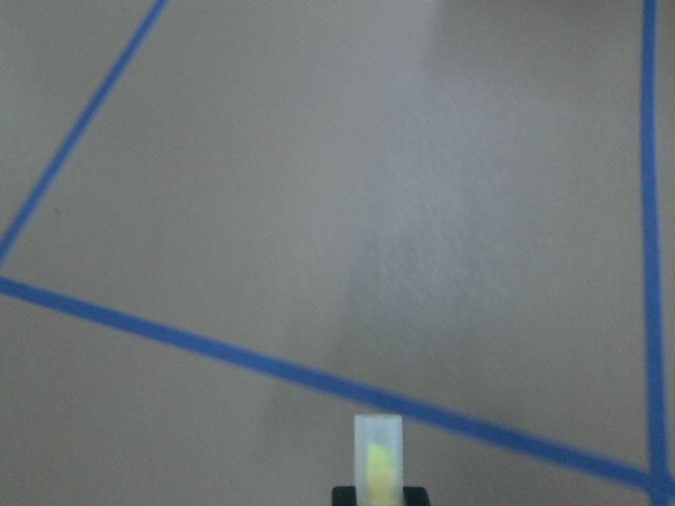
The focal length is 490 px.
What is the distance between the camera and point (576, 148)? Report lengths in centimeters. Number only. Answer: 33.9
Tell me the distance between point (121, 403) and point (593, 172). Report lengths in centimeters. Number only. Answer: 32.9
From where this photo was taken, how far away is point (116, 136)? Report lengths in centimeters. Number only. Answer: 35.2
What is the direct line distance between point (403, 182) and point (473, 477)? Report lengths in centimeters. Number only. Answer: 18.3
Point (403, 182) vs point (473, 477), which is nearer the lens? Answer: point (473, 477)
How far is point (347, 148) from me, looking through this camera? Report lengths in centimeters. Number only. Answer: 34.3
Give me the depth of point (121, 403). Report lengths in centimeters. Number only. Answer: 26.8
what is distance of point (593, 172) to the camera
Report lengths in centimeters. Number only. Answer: 32.9
